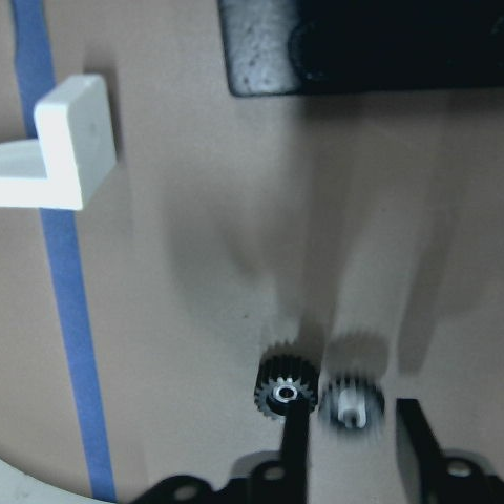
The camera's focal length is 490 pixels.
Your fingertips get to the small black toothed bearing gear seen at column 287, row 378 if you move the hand 2.1 cm left, 1.7 cm up and 0.1 cm forward.
